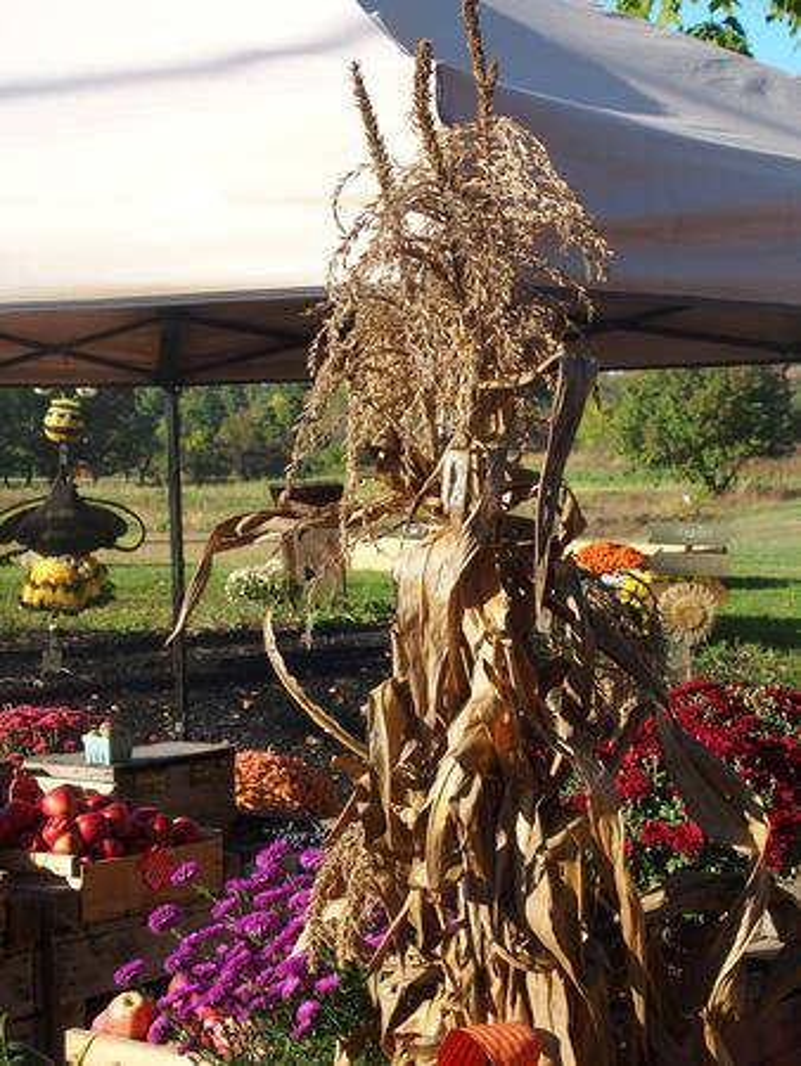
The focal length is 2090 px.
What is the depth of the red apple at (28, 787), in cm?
510.0
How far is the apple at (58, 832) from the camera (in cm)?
492.0
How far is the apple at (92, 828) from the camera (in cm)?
495.0
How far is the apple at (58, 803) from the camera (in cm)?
503.0
